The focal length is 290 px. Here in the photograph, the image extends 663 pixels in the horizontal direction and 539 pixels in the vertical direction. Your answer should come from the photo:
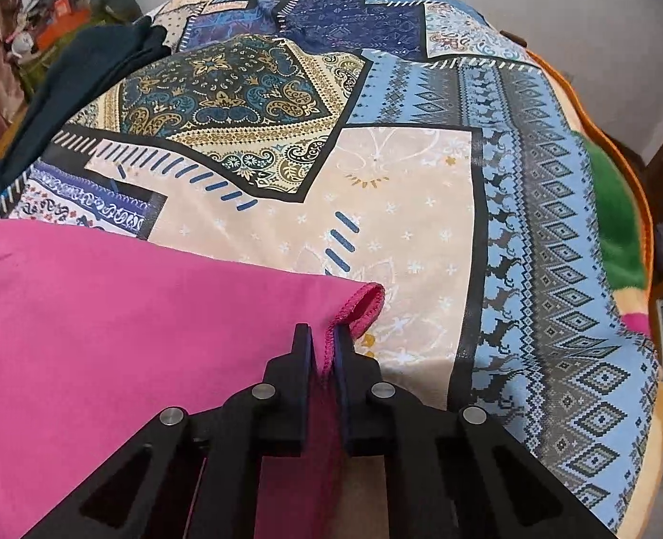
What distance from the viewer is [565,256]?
0.381 ft

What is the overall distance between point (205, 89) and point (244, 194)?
9.6 cm

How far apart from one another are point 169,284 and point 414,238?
0.377 feet

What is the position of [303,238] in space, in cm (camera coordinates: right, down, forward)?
(-1.4, -1.5, 14.3)

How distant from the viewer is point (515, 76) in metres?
0.19

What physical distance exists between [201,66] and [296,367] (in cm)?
22.9

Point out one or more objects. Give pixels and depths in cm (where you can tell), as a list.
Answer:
- bedspread (400, 214): 14.2 cm
- pants (105, 343)

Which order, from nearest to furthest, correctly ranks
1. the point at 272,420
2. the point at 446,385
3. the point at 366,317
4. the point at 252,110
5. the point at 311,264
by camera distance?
1. the point at 272,420
2. the point at 446,385
3. the point at 366,317
4. the point at 311,264
5. the point at 252,110

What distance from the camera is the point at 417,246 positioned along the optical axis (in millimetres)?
129

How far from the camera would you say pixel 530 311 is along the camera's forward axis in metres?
0.10

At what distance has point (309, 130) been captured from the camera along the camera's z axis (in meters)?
0.19

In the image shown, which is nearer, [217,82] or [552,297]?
[552,297]

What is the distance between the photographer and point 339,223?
145 millimetres

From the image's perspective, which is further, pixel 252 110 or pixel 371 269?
pixel 252 110

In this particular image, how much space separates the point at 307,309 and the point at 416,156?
11.3 cm

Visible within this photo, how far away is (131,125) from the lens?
5.93 inches

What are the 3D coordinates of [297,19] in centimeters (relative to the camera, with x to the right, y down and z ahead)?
(-4.3, -34.2, 29.4)

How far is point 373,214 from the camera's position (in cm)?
14.4
